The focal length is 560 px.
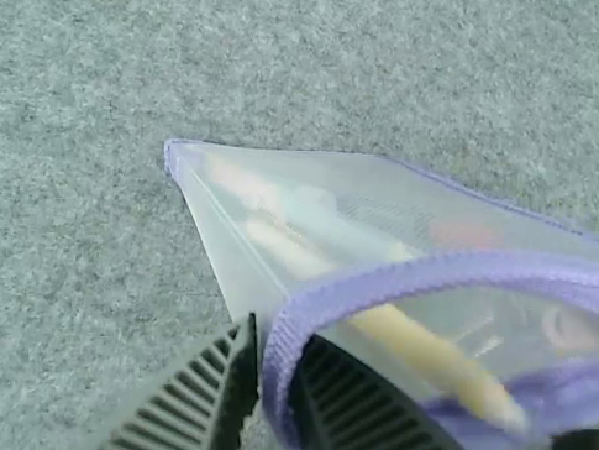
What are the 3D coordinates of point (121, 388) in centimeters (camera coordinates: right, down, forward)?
(-8.6, 7.9, 26.7)

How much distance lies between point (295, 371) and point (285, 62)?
0.794 ft

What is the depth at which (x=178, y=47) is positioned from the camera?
0.31m

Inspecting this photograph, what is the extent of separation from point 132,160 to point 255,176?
67 millimetres

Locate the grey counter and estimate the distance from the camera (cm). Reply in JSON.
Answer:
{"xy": [36, 93], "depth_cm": 28.2}

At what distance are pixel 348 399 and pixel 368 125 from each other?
0.25m

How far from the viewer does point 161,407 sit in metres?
0.10

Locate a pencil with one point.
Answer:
(405, 338)

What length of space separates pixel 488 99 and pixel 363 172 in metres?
0.11

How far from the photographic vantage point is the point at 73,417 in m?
0.26

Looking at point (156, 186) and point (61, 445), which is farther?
point (156, 186)

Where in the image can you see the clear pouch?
(319, 209)

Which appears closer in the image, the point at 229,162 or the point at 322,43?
the point at 229,162

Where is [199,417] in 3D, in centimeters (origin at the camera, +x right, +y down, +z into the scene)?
(-1.8, 3.4, 9.7)

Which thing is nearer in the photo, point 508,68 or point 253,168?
point 253,168

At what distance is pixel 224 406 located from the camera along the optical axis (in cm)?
10.2

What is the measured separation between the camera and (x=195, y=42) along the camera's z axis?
12.20 inches

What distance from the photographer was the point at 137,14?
0.30 metres

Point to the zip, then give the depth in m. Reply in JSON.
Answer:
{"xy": [467, 271], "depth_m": 0.116}

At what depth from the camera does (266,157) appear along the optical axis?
0.30m

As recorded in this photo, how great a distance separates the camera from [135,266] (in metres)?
0.28
